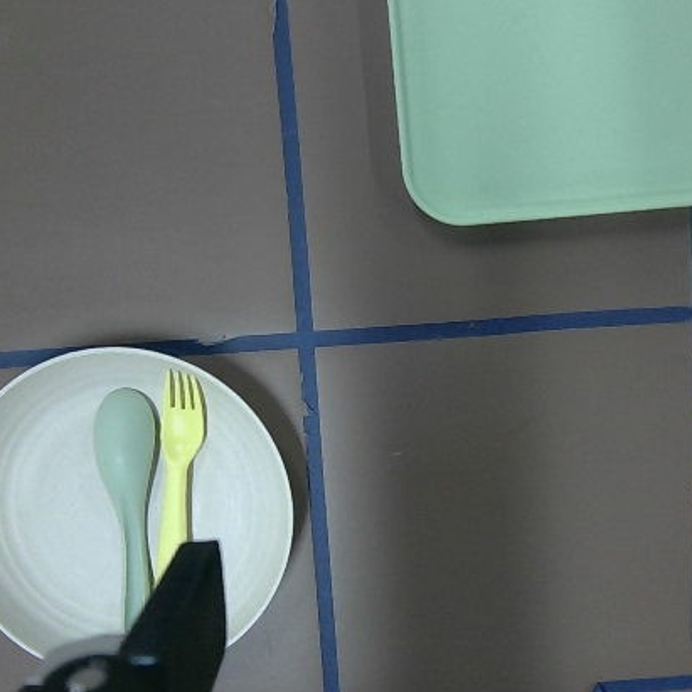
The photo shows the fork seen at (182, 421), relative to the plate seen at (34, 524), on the right.
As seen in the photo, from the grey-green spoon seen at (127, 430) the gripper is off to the right.
